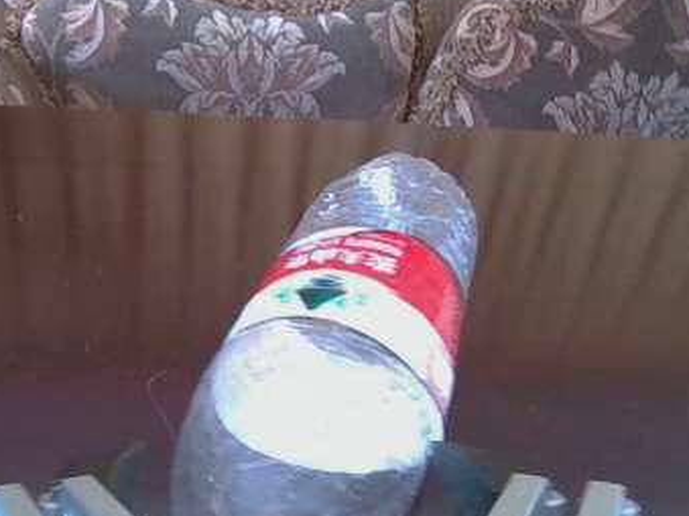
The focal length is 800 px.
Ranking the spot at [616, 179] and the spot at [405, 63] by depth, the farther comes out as the spot at [405, 63].
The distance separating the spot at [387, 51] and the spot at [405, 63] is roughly four centimetres.
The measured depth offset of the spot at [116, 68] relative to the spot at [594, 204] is eighty-six centimetres.
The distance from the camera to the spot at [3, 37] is one hundred twenty-eight centimetres.
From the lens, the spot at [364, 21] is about one hundred forty-one centimetres away.
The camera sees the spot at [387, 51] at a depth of one hundred forty-two centimetres.
